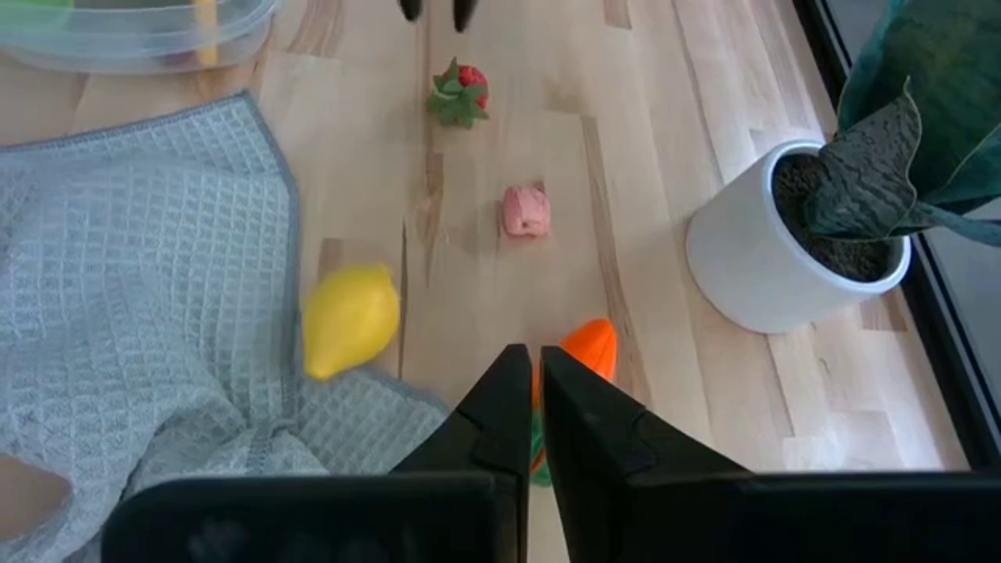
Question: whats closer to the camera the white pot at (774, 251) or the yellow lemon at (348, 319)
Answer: The yellow lemon.

